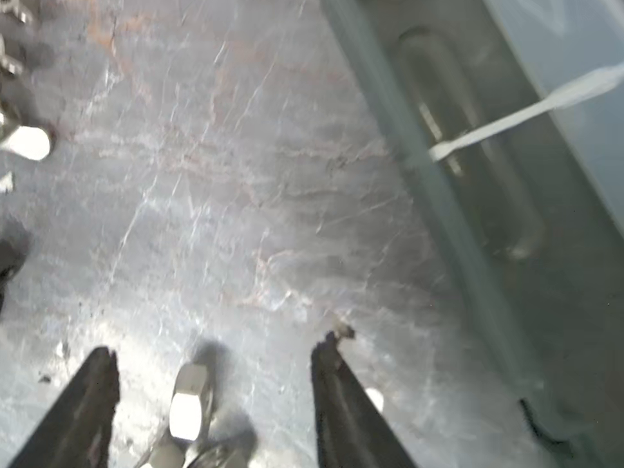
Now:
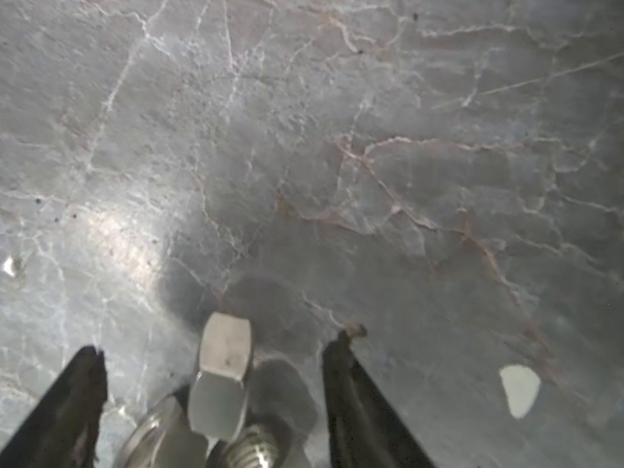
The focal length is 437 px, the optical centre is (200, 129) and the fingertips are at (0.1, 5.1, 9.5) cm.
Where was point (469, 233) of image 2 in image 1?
[329, 306]
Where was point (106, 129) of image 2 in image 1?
[122, 255]
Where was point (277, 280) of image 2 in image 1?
[225, 345]
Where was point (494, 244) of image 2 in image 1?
[344, 312]
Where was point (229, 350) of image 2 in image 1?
[193, 382]
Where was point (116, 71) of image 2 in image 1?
[128, 220]
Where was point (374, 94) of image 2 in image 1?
[270, 228]
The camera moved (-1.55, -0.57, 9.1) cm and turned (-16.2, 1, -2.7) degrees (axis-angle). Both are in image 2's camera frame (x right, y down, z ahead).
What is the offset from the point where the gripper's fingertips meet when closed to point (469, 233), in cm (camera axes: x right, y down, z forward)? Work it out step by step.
Match in image 1: (329, 306)
Lens distortion: small
Without the rotation = (329, 306) rotated by (16.2, -1, 2.7) degrees = (307, 178)
Disparity in x = 307 - 469 = -162 px
Pixels from centre = 307 - 200 = 107 px
Depth = (focal length × move right - pixels from centre × move ahead) / disparity = (437 × (-1.55) - 107 × 9.1) / (-162) = (-677.35 - 973.7) / (-162) = -1651.05 / (-162) = 10.2 cm
Right of the camera = (x - centre x) × depth / focal length = (469 - 200) × 10.2 / 437 = 6.3 cm
Down from the camera = (y - centre y) × depth / focal length = (233 - 129) × 10.2 / 437 = 2.4 cm
From the fingertips = (right, down, depth) - fingertips = (6.3, 2.4, 10.2) - (0.1, 5.1, 9.5) = (6.2, -2.7, 0.7) cm
Between the fingers? no
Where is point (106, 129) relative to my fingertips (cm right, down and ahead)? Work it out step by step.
Match in image 1: (122, 255)
Lens distortion: small
Without the rotation = (122, 255) rotated by (16.2, -1, 2.7) degrees = (114, 125)
Disparity in x = 114 - 106 = 8 px, too small to triangulate
Depth by eye ≈ 12.0 cm
Right of the camera = (x - centre x) × depth / focal length = (106 - 200) × 12.0 / 437 = -2.6 cm
Down from the camera = (y - centre y) × depth / focal length = (129 - 129) × 12.0 / 437 = 0.0 cm
From the fingertips = (right, down, depth) - fingertips = (-2.6, 0.0, 12.0) - (0.1, 5.1, 9.5) = (-2.7, -5.1, 2.5) cm
Between the fingers? no
